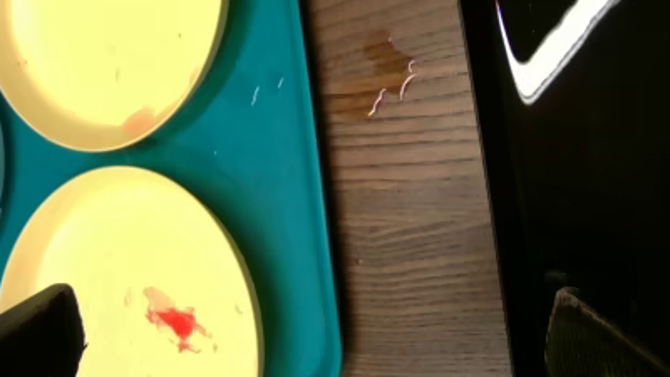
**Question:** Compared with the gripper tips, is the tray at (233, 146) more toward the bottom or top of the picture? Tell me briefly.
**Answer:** The tray at (233, 146) is nearer the top of the picture than the gripper tips.

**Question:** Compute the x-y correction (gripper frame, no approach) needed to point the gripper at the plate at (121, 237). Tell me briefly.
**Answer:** Shift 110 millimeters left and 121 millimeters down.

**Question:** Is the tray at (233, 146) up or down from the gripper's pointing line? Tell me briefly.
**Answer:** Move down.

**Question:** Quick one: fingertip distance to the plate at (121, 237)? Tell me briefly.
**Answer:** 244 millimeters from the fingertips.

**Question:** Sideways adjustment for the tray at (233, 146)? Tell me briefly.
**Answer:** Around 43 millimeters left.

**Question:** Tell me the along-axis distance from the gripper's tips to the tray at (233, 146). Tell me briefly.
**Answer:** 187 millimeters in the pointing direction.

